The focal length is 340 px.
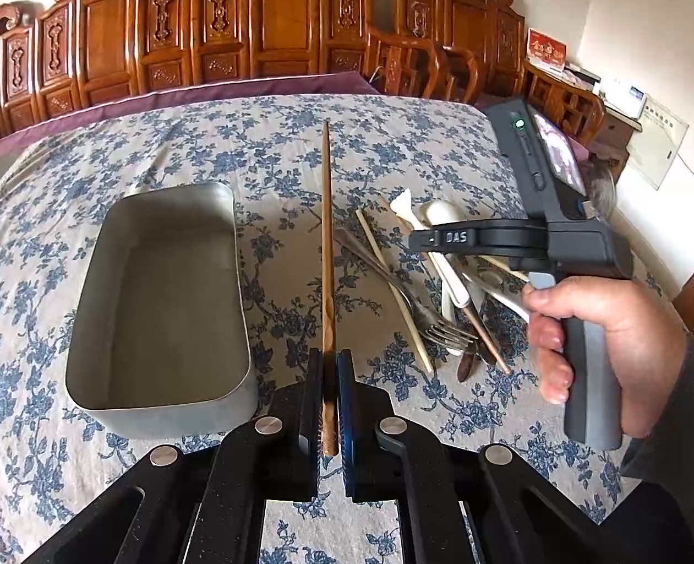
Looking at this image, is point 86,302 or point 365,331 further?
point 365,331

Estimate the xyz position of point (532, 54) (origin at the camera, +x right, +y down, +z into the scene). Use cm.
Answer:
(95.9, -113.6, 123.7)

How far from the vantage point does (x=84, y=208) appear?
0.32 m

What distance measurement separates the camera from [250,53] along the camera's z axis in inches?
39.51

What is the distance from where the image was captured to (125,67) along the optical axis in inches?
34.25

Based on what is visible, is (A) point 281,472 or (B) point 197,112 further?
(B) point 197,112

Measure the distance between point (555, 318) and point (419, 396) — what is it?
0.358 ft

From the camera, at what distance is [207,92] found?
914 millimetres

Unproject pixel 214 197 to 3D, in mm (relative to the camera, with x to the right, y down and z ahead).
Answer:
(-121, -78, 287)

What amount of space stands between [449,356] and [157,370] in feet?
0.73

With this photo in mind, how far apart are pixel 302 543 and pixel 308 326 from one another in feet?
0.52

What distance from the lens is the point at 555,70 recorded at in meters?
1.27

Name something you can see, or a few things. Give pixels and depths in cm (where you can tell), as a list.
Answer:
- purple cover (232, 91): 93.0 cm
- blue-flowered cloth (56, 242): 27.9 cm
- dark wooden chopstick (327, 253)
- metal fork (419, 308): 28.3 cm
- empty metal tray (160, 308): 24.8 cm

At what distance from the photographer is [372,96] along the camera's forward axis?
2.166ft

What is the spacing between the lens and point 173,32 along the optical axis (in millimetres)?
861

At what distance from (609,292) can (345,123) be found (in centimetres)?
50.0

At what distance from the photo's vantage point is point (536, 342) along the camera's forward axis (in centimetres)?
18.4

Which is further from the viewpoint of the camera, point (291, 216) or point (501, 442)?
point (291, 216)
